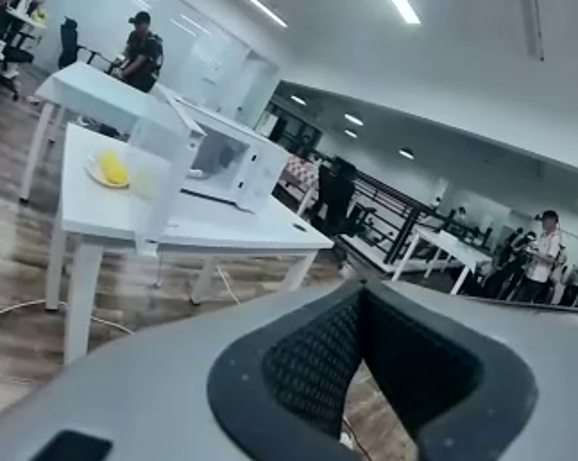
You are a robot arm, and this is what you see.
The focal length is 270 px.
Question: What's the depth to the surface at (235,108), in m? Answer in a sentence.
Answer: The surface at (235,108) sits about 5.75 metres away.

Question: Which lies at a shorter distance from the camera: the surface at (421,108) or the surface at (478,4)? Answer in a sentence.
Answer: The surface at (478,4) is nearer the lens.

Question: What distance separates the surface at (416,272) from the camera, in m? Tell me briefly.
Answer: 3.93 metres.

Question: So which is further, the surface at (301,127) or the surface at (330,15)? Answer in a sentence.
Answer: I think the surface at (301,127).

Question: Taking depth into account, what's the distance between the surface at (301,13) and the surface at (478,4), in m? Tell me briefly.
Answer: roughly 4.18 metres

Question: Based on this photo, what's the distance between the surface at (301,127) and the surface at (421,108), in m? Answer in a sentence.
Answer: They're about 2.96 metres apart.

